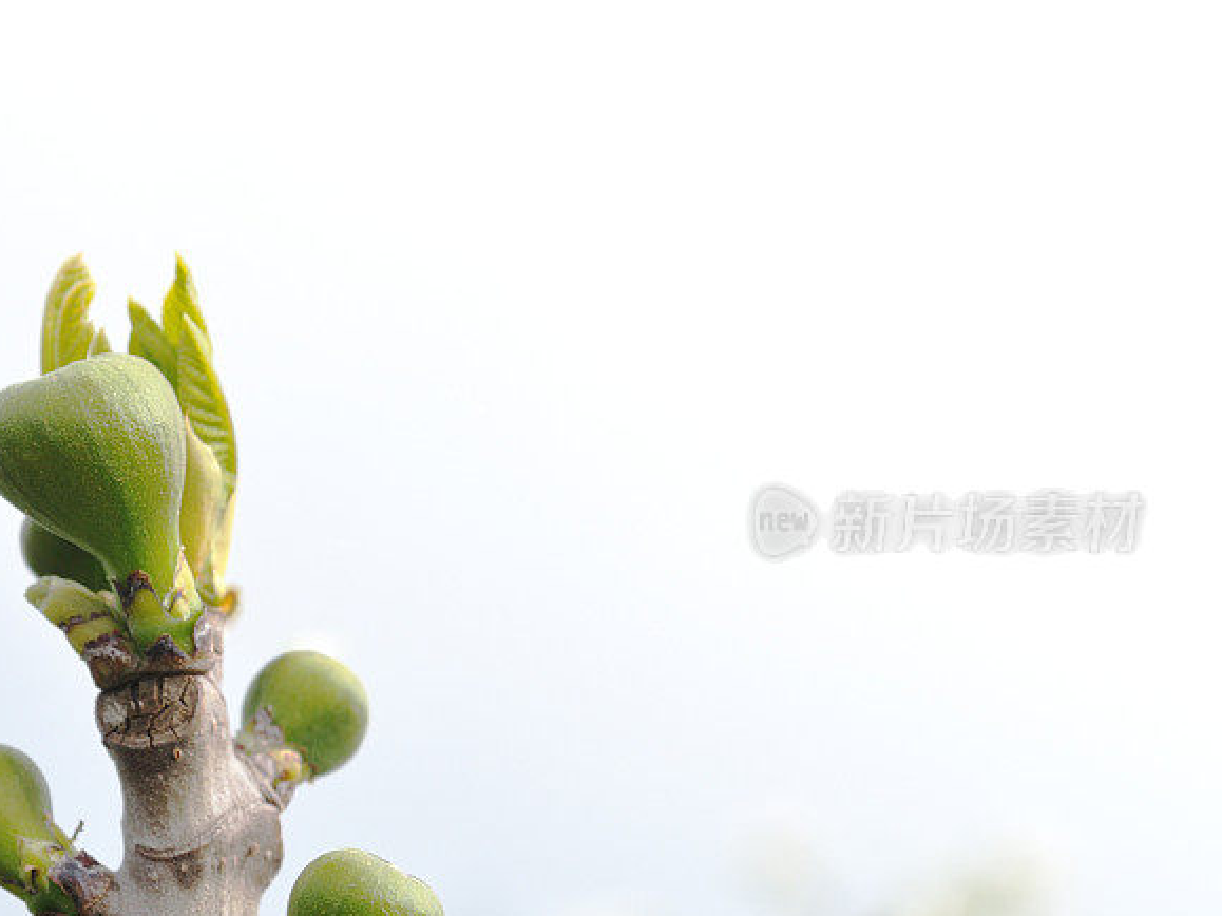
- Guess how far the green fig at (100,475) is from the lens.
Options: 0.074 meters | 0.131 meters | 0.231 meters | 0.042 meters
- 0.231 meters
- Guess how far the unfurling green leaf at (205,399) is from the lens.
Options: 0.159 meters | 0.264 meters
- 0.264 meters
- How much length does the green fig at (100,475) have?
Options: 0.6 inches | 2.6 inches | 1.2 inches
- 1.2 inches
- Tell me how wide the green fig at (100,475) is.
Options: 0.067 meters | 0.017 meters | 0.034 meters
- 0.017 meters
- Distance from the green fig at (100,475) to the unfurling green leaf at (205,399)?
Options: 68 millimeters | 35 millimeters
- 35 millimeters
